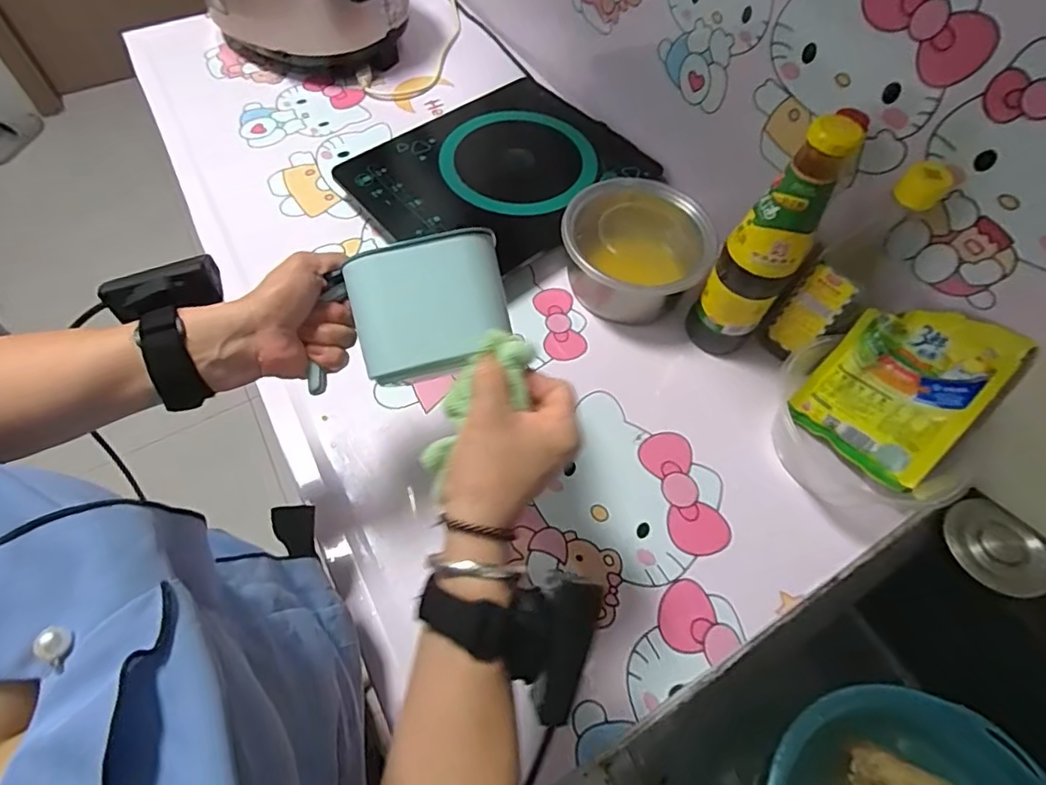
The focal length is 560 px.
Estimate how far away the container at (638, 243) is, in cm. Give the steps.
Edges: (563, 244), (717, 244)
Real size ~ 17.5 cm
Apparent size = 717 - 563 = 154 px
Distance from the camera = focal length * real size / apparent size = 560 * 17.5 / 154 = 63.6 cm
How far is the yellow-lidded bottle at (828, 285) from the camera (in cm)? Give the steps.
Edges: (932, 160), (778, 357)
Real size ~ 23.3 cm
Apparent size = sqrt((932 - 778)**2 + (357 - 160)**2) = 250 px
Distance from the camera = focal length * real size / apparent size = 560 * 23.3 / 250 = 52.2 cm
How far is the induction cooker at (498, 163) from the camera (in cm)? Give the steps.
Edges: (331, 172), (663, 178)
Real size ~ 43.2 cm
Apparent size = sqrt((663 - 331)**2 + (178 - 172)**2) = 332 px
Distance from the camera = focal length * real size / apparent size = 560 * 43.2 / 332 = 72.9 cm
